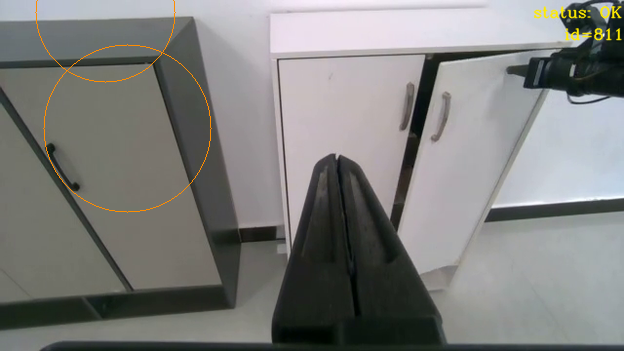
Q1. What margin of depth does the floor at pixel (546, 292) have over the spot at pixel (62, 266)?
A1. Depth difference is 0.220 meters.

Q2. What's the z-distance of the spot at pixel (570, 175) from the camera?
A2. Roughly 1.150 meters from the viewpoint.

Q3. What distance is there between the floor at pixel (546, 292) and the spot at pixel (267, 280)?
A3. I get 0.888 meters.

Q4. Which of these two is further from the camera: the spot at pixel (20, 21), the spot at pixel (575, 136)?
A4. The spot at pixel (575, 136) sits farther back.

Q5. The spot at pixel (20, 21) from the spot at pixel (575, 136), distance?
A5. Close to 1.511 meters.

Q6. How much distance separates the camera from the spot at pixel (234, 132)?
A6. Somewhere near 0.913 meters.

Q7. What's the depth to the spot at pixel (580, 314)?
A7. About 0.970 meters.

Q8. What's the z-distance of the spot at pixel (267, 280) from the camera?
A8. The spot at pixel (267, 280) sits about 1.062 meters away.

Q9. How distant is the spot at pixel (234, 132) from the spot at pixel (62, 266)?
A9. About 0.538 meters, straight-line.

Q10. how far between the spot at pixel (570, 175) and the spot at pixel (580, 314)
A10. About 0.470 meters.

